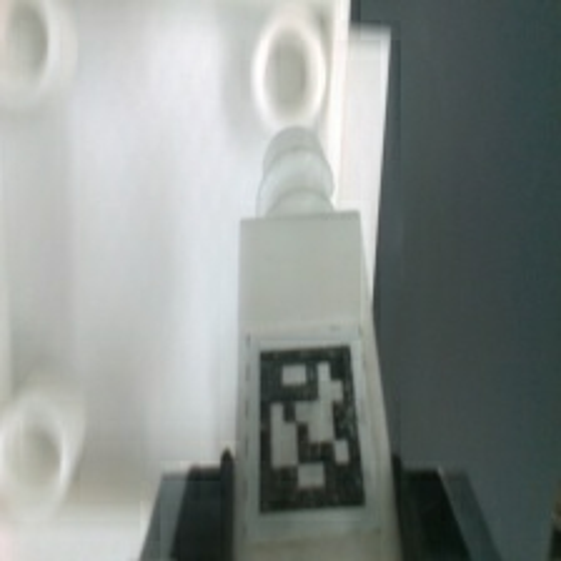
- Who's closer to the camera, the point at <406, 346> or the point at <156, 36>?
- The point at <156, 36>
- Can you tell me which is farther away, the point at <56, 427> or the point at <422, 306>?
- The point at <422, 306>
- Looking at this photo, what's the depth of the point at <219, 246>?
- Around 20.7 cm
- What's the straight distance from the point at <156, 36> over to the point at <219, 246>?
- Around 6.4 cm
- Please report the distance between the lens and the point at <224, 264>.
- Around 20.9 cm
